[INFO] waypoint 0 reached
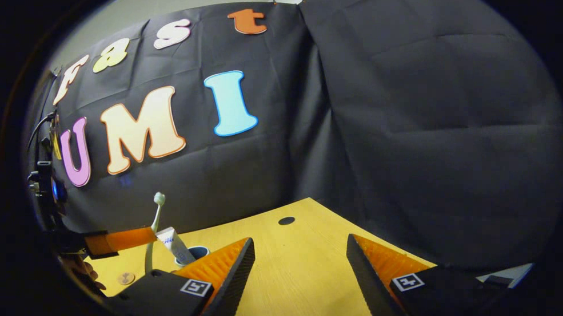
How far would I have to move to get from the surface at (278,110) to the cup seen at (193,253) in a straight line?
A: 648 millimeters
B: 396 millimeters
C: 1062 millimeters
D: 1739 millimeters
A
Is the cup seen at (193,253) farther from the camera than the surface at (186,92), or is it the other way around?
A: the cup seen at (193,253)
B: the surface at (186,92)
B
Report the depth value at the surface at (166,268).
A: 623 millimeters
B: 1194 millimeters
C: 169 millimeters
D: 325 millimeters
D
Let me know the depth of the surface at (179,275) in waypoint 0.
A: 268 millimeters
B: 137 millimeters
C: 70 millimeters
C
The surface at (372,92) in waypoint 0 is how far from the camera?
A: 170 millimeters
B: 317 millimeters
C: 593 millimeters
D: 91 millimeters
C
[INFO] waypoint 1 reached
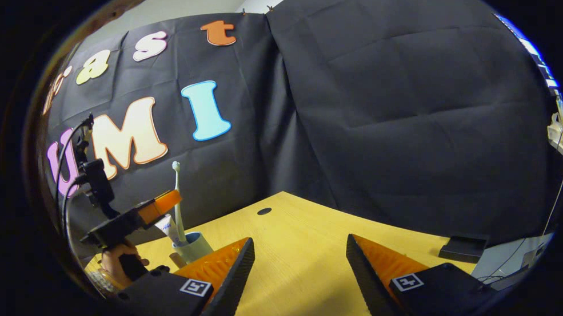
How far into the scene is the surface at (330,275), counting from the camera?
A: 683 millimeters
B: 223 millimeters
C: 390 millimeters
B
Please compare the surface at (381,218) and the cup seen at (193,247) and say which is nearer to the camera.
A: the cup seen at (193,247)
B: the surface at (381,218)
A
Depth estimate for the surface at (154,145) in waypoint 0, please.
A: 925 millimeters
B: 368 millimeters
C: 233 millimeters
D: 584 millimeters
D
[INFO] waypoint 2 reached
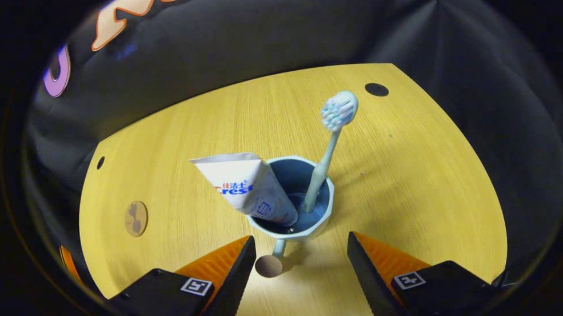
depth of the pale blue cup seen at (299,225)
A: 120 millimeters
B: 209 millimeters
B
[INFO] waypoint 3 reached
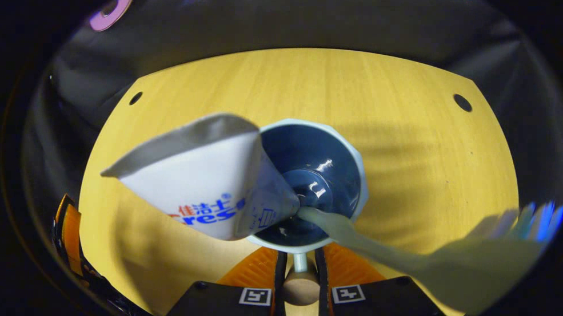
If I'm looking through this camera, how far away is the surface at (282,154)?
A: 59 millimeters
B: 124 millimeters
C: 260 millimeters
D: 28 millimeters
B
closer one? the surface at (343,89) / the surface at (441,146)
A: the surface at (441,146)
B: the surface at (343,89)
A
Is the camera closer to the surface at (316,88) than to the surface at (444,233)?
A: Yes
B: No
B
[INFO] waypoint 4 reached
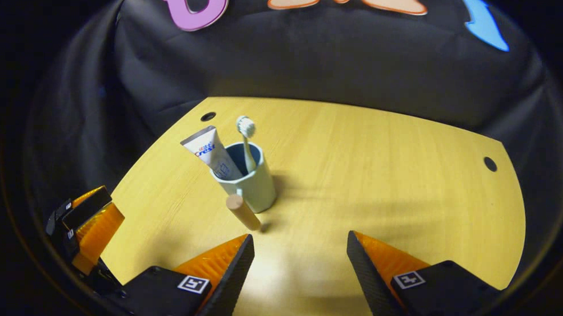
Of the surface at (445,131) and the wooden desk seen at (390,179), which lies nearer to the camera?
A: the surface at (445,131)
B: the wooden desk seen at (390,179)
B
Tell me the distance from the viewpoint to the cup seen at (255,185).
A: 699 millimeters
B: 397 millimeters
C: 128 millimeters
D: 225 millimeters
D
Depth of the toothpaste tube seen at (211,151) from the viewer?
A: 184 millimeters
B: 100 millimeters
A
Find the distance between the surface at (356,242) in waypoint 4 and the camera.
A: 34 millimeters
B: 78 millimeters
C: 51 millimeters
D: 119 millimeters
D
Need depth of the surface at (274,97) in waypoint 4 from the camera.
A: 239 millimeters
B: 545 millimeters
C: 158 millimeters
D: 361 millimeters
B
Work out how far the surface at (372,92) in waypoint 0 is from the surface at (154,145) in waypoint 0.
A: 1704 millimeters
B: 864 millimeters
B
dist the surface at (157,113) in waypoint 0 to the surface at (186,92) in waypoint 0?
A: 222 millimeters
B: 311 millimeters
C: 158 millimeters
C
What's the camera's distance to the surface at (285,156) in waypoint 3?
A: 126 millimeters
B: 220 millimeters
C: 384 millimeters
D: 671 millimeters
A
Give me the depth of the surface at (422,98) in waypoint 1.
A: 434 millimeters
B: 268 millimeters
A
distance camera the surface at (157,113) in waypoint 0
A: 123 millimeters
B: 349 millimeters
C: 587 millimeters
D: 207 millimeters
C
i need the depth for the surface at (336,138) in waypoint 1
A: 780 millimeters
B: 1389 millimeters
A
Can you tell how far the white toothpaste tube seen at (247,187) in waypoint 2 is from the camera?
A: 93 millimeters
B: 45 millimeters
A
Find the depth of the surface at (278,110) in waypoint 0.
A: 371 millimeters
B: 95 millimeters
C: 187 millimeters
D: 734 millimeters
D
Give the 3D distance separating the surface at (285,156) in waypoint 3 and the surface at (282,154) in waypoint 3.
3 millimeters
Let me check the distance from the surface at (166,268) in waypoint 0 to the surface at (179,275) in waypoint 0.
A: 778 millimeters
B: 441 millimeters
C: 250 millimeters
B
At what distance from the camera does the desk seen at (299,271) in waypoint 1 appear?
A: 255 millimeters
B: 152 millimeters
A
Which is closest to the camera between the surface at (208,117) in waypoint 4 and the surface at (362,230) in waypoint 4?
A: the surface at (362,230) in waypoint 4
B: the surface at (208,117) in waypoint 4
A
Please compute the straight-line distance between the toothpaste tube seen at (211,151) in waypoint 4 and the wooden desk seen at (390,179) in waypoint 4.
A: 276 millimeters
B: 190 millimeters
A
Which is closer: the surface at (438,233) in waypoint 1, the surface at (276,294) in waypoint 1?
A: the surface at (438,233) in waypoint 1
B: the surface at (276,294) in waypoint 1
B
